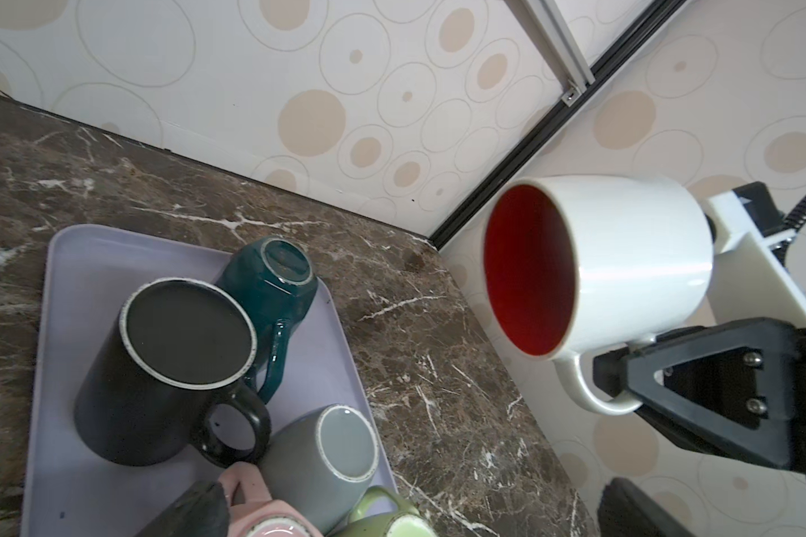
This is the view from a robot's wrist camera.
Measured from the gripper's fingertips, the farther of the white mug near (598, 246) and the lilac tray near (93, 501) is the lilac tray.
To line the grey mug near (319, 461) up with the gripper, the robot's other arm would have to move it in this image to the right.
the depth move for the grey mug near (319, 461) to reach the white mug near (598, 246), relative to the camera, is closer
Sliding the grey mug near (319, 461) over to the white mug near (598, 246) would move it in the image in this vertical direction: up.
